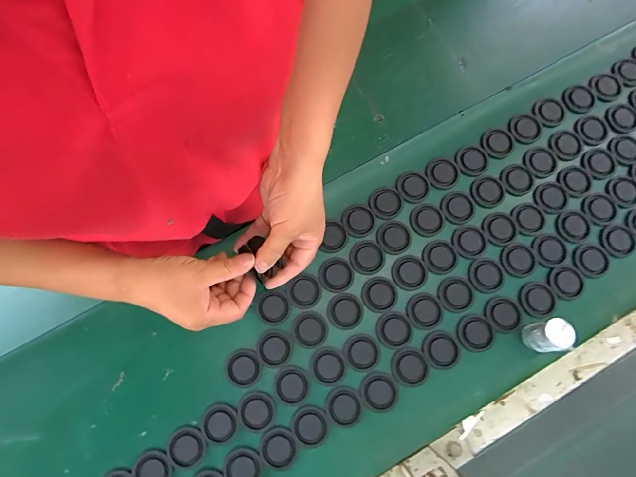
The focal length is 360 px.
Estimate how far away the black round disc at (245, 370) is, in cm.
45.8
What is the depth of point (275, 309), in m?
0.473
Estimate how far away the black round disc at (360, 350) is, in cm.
46.4
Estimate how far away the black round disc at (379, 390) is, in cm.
45.1
